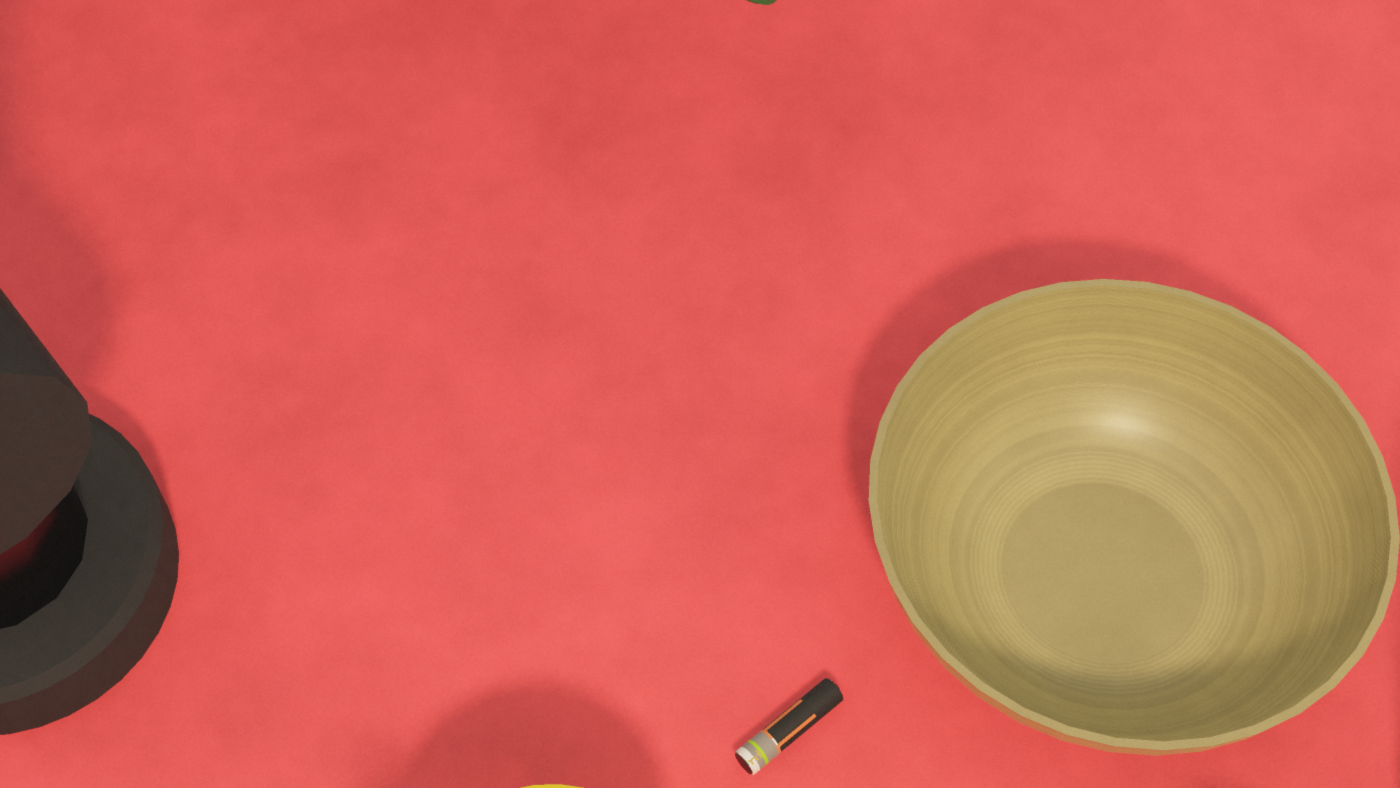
**Question:** I'd like the distance from the camera to the bowl at [1133, 516]. [cm] Number only.
**Answer:** 76

**Question:** How long would a straight line from the battery at [789, 726] to the bowl at [1133, 516] be? [cm] Number only.
**Answer:** 16

**Question:** What is the depth value of the battery at [789, 726]? [cm] Number only.
**Answer:** 71

**Question:** What is the distance between pixel [1218, 489] and pixel [765, 283], measured point to point? [cm] Number only.
**Answer:** 20

**Question:** What depth would a depth sensor at the camera report for pixel [1281, 505]? [cm] Number only.
**Answer:** 74

